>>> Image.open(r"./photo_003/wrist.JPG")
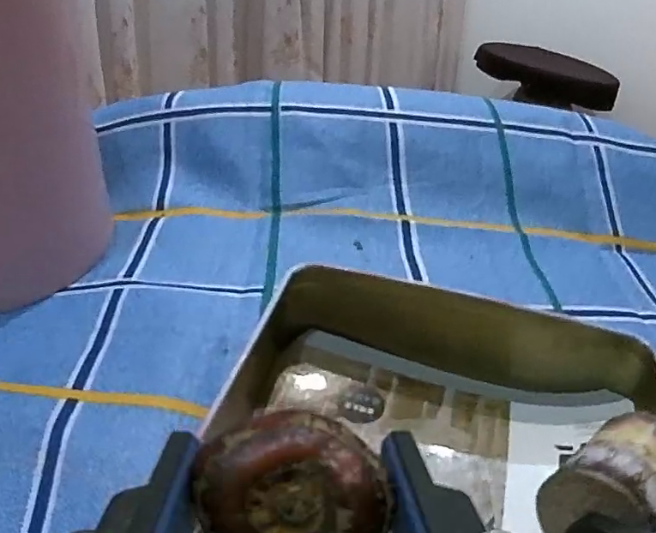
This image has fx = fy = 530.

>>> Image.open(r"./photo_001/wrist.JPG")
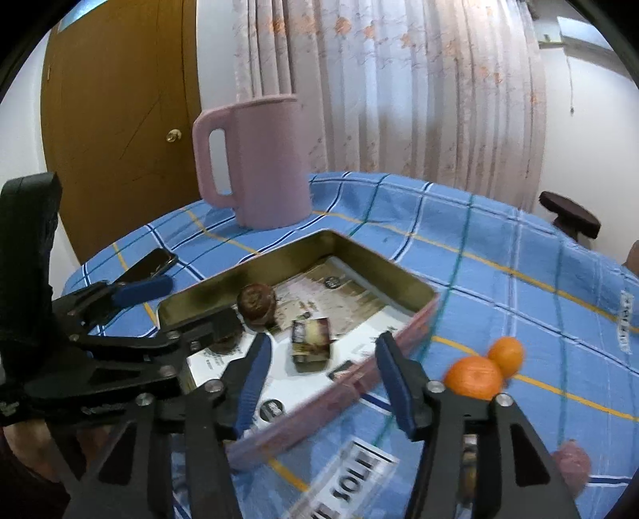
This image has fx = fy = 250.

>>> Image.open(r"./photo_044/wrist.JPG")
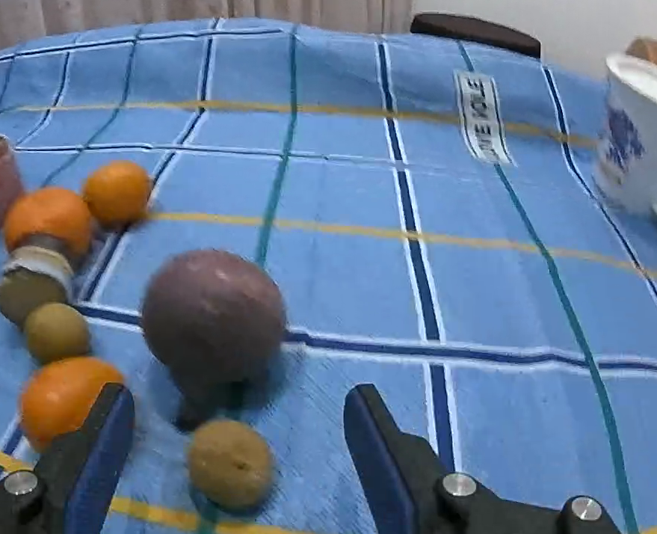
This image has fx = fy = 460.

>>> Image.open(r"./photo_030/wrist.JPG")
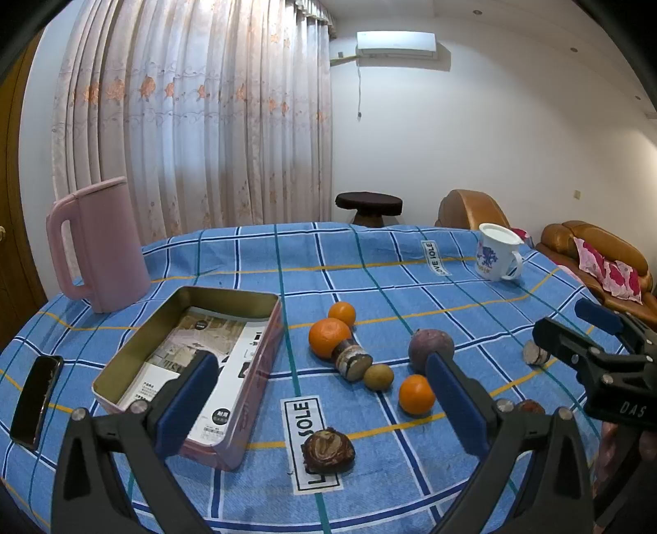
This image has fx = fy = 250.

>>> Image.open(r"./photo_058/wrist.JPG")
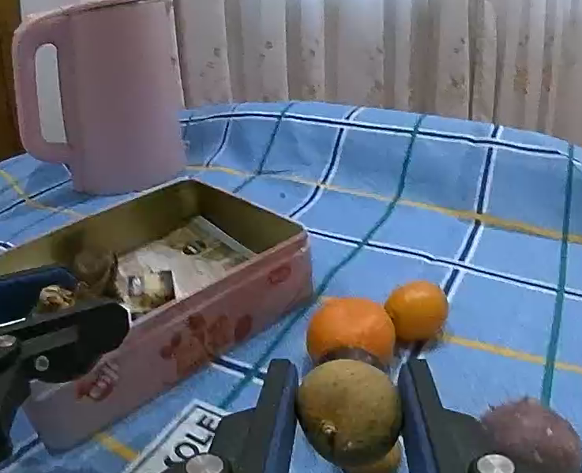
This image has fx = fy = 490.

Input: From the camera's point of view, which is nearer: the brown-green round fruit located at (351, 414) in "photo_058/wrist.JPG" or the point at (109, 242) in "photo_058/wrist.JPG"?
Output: brown-green round fruit located at (351, 414) in "photo_058/wrist.JPG"
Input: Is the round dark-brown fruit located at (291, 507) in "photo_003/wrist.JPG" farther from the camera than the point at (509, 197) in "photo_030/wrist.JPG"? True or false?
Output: false
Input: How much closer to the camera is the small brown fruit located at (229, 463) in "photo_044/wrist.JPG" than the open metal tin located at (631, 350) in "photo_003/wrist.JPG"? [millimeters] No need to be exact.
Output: 59
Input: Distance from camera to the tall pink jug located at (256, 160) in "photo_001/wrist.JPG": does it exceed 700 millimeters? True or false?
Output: false
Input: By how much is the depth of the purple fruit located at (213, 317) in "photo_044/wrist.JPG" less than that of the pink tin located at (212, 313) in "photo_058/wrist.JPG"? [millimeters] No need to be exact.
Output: 121
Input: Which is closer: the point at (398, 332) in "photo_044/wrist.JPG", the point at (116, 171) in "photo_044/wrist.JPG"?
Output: point at (398, 332) in "photo_044/wrist.JPG"
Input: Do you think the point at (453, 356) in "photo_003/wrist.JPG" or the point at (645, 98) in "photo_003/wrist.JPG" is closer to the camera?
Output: point at (453, 356) in "photo_003/wrist.JPG"
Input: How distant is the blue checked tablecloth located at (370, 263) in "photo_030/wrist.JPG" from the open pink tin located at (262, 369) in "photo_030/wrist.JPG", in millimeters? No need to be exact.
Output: 311
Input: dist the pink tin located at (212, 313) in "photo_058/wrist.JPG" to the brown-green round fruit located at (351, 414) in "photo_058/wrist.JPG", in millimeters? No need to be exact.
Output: 167
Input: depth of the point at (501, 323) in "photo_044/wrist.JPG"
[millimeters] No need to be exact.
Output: 193
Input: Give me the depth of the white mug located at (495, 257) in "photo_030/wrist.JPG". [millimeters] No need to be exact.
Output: 405
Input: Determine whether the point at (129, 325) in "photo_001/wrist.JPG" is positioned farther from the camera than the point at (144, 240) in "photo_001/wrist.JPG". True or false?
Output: false
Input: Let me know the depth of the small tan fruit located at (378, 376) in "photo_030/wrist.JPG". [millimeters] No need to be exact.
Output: 220
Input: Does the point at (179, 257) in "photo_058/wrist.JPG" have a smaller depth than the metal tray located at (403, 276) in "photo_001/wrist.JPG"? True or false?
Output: false
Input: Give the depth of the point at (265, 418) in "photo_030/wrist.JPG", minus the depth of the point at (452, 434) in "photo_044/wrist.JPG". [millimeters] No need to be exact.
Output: 45
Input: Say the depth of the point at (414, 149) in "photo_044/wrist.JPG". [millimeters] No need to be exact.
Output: 320
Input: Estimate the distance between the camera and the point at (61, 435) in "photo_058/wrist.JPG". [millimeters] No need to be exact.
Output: 208
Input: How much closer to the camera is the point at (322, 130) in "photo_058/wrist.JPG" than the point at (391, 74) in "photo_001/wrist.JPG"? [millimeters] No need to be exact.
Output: 321
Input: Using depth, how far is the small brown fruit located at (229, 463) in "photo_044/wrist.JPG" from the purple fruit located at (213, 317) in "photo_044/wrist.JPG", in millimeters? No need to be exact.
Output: 45
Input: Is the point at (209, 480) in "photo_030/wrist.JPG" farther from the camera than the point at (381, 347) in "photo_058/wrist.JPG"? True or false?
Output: false
